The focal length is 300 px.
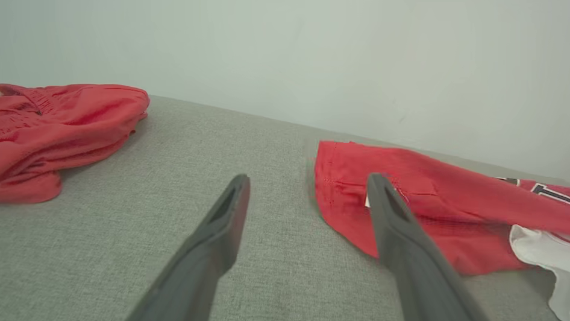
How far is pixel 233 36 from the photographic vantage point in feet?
1.942

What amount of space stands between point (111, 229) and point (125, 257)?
0.103 feet

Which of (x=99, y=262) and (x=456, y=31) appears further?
(x=456, y=31)

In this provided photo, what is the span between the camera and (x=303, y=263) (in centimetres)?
22.7

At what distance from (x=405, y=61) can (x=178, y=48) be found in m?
0.461

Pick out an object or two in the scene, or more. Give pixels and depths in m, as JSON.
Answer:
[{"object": "jersey", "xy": [449, 210], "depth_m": 0.290}]

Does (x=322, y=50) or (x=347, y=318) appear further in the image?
(x=322, y=50)

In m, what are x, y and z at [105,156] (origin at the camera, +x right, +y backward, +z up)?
(-0.178, -0.300, 0.004)

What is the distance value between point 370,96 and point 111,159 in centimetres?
50.4

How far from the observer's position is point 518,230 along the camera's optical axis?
0.903 feet

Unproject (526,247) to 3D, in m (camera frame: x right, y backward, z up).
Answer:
(0.234, -0.258, -0.084)

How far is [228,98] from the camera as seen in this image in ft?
2.130

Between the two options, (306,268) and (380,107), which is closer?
(306,268)

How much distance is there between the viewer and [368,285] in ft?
0.716

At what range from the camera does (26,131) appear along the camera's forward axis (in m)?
0.251

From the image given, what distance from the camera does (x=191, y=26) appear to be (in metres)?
0.588

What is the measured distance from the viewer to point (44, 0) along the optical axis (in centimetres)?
58.2

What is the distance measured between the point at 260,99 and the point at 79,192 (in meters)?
0.439
